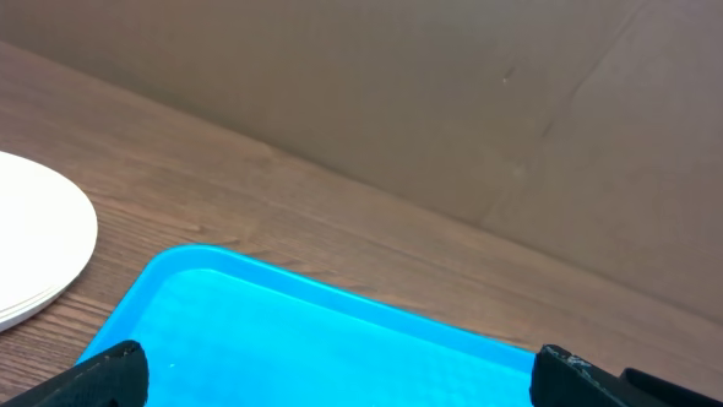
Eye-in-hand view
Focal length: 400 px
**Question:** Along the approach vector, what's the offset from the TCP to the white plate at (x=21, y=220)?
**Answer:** Around 7.2 in

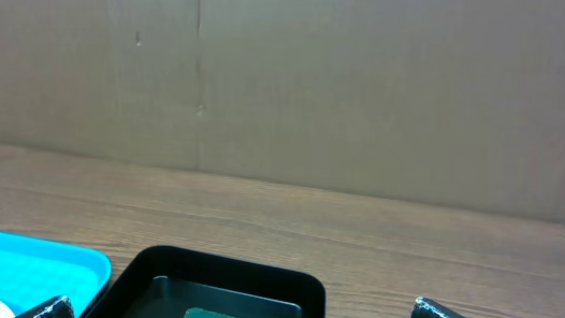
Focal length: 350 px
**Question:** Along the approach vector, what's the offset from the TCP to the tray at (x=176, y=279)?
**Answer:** Around 8.9 in

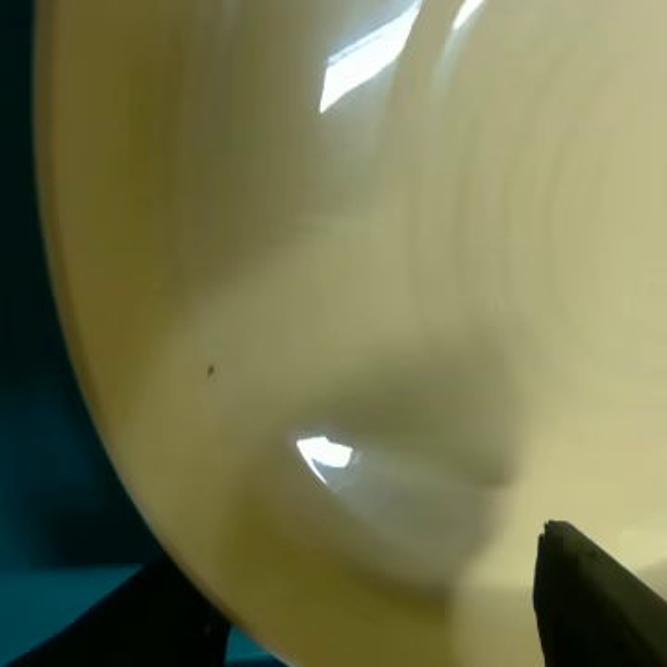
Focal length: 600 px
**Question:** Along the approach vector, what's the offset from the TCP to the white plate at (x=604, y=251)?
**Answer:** Around 1.1 in

